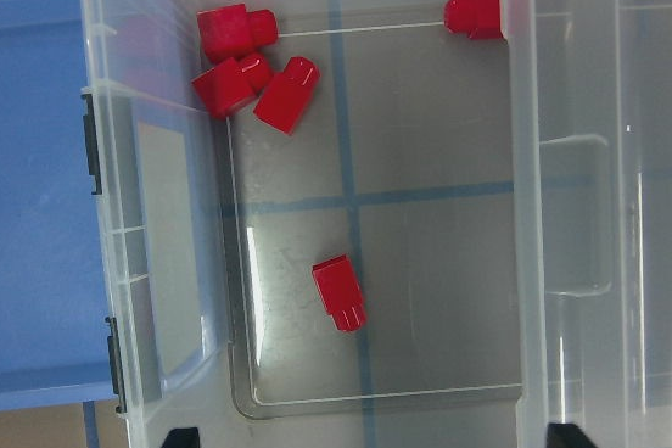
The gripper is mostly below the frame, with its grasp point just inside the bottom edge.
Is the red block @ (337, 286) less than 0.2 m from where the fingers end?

no

